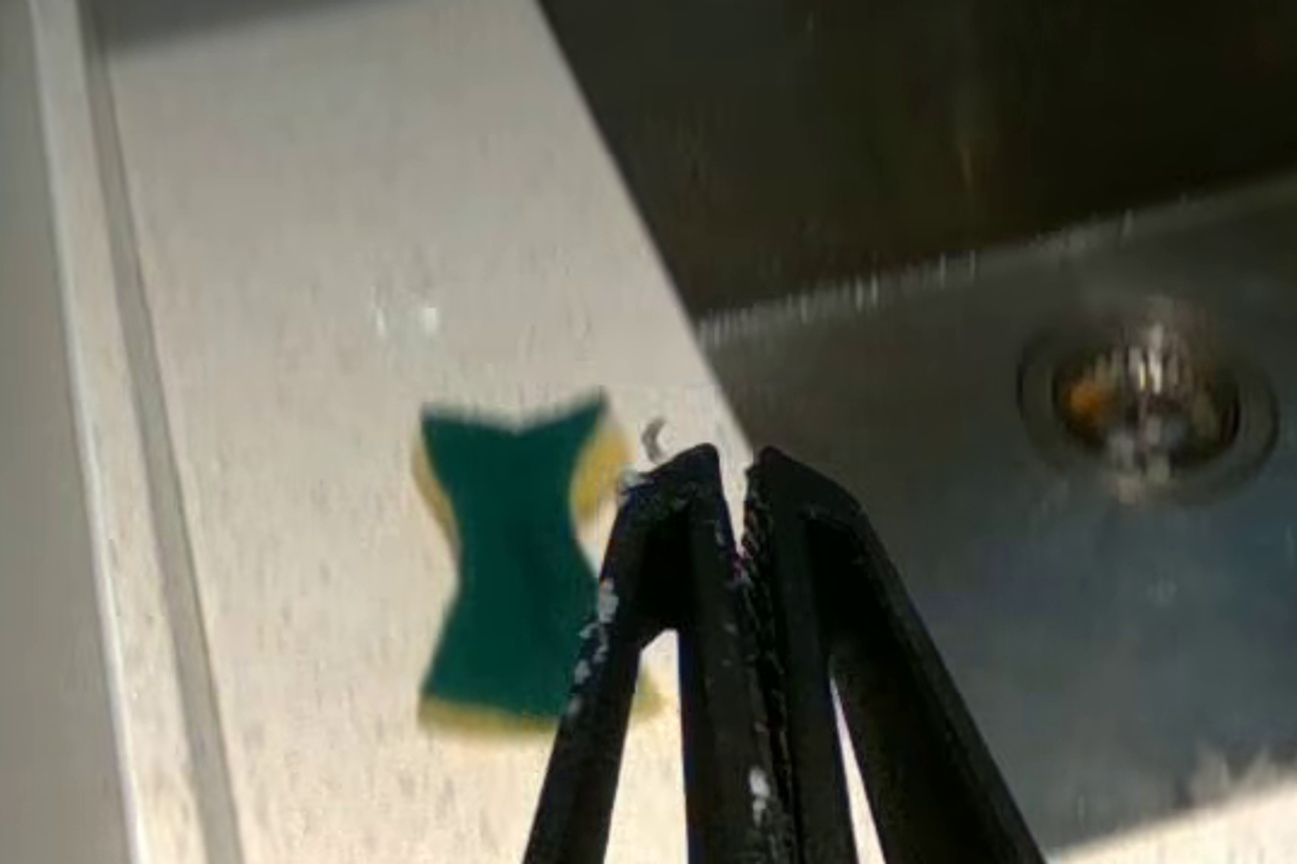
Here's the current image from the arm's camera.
<question>Suppose someone stood far beyond both objects, looking straight back toward the camera. Which would be farther from them, the drain or the sponge?
A: the sponge B: the drain</question>
<answer>A</answer>
<question>If the sponge and the drain swapped places, would the sponge look smaller to the camera afterward?
A: no B: yes</question>
<answer>B</answer>
<question>If you average the pixel positions of the drain and the sponge, is the result to the right or left of the sponge?
A: right B: left</question>
<answer>A</answer>
<question>Would pulling the sponge toward the drain mean dragging it to the right in the image?
A: yes B: no</question>
<answer>A</answer>
